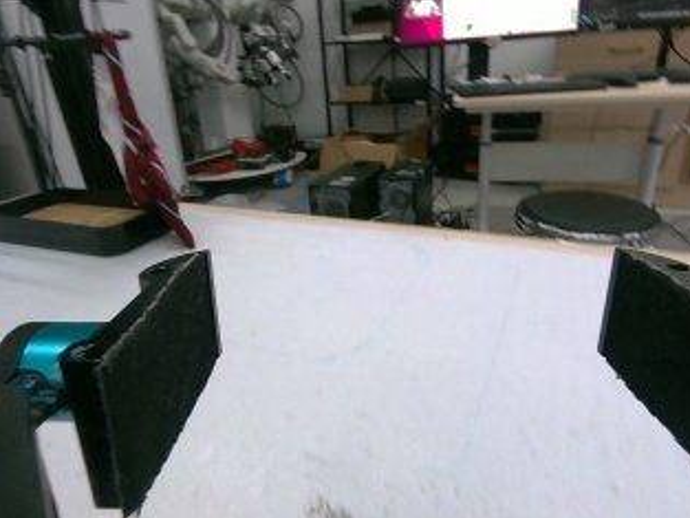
d_depth(point [252, 54], point [102, 452]): 117.2 inches
camera depth of point [164, 437]: 3.1 inches
estimated depth of point [578, 294]: 12.6 inches
point [311, 190] distance from point [285, 150]: 63.7 inches
point [311, 190] camera depth: 68.1 inches
measured distance point [516, 444] to point [252, 54]: 126.8 inches
